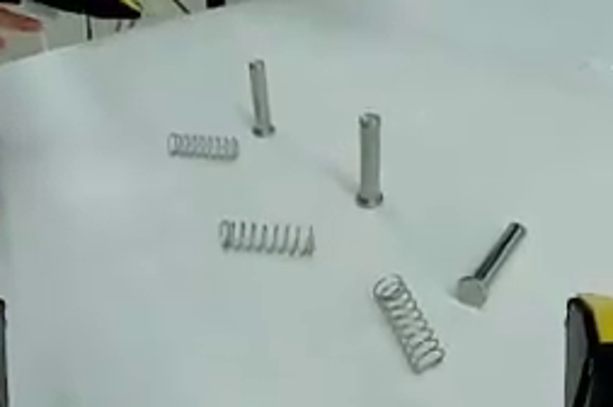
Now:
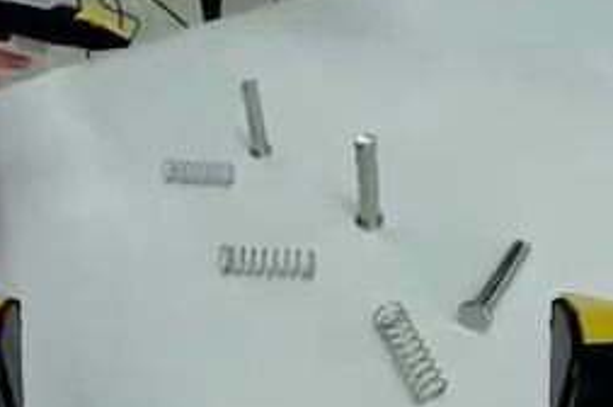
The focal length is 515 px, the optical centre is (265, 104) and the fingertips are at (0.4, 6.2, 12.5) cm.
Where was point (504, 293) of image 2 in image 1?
[501, 270]
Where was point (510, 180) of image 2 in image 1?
[506, 168]
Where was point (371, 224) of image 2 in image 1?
[371, 202]
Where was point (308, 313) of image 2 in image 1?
[307, 288]
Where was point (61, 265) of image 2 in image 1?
[60, 241]
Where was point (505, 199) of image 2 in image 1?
[501, 184]
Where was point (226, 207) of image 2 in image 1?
[229, 181]
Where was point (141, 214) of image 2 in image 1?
[144, 188]
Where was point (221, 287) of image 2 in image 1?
[220, 262]
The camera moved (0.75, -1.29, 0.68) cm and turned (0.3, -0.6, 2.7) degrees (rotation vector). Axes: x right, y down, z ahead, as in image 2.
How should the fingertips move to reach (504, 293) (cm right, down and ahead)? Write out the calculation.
In image 1: (501, 270)
Lens distortion: too large to triangulate
Depth ≈ 23.3 cm
Right of the camera ≈ 12.4 cm
Down from the camera ≈ 9.8 cm
From the fingertips = (right, down, depth) - fingertips = (12.4, 9.8, 23.3) - (0.4, 6.2, 12.5) = (12.0, 3.6, 10.8) cm
Between the fingers? no
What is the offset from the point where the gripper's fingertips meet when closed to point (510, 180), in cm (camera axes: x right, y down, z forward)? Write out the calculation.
In image 1: (506, 168)
Lens distortion: too large to triangulate
Depth ≈ 32.3 cm
Right of the camera ≈ 16.8 cm
Down from the camera ≈ 5.2 cm
From the fingertips = (right, down, depth) - fingertips = (16.8, 5.2, 32.3) - (0.4, 6.2, 12.5) = (16.4, -1.0, 19.8) cm
Between the fingers? no
